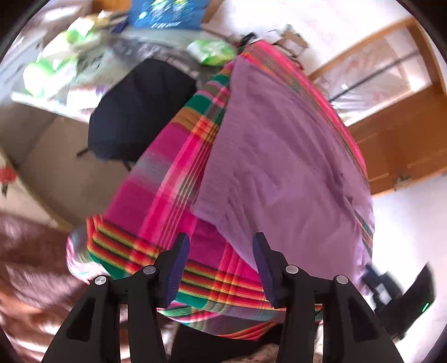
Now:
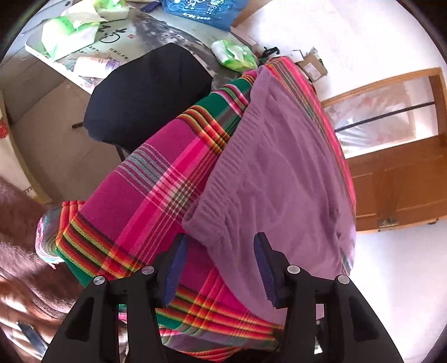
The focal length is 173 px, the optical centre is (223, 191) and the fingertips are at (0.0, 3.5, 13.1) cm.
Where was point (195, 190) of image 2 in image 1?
[197, 179]
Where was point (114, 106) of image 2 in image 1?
[113, 126]
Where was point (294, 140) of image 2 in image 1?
[283, 118]
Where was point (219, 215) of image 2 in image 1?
[220, 196]
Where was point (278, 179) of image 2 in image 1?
[273, 156]
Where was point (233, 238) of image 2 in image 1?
[238, 214]
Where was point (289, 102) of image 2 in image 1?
[271, 83]
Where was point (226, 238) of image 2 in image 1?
[232, 216]
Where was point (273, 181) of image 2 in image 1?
[269, 158]
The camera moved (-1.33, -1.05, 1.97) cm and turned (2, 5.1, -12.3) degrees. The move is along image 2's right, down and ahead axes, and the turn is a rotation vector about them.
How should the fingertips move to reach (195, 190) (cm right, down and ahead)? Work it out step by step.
Match in image 1: (197, 179)
Lens distortion: small
With the camera's turn undone = (197, 179) rotated by (-2, -5.1, 12.3) degrees = (184, 178)
Parallax in y = 178 − 190 = -12 px
Pixels from centre = 178 − 191 = -13 px
Depth = (focal length × move down − pixels from centre × move ahead) / parallax = (173 × (-1.05) − (-13) × 1.97) / (-12) = (-181.65 − (-25.61)) / (-12) = -156.04 / (-12) = 13.0 cm
Right of the camera = (x − centre x) × depth / focal length = (195 − 223) × 13.0 / 173 = -2.1 cm
Down from the camera = (y − centre y) × depth / focal length = (190 − 191) × 13.0 / 173 = -0.1 cm
Offset = (right, down, depth) − fingertips = (-2.1, -0.1, 13.0) − (0.0, 3.5, 13.1) = (-2.1, -3.6, -0.1) cm
Would the fingertips close on that exact spot? no
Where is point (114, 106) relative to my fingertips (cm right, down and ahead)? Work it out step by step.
Match in image 1: (113, 126)
Lens distortion: too large to triangulate
Estimated depth ≈ 19.4 cm
Right of the camera ≈ -15.9 cm
Down from the camera ≈ -12.6 cm
Offset = (right, down, depth) − fingertips = (-15.9, -12.6, 19.4) − (0.0, 3.5, 13.1) = (-15.9, -16.1, 6.3) cm
Would the fingertips close on that exact spot? no
